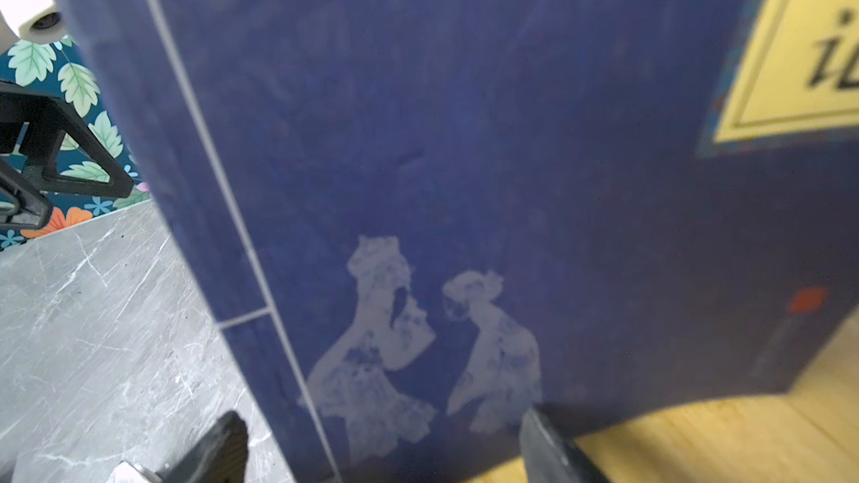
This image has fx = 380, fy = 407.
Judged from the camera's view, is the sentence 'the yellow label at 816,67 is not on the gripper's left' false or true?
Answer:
true
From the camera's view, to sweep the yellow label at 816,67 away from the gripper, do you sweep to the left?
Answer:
no
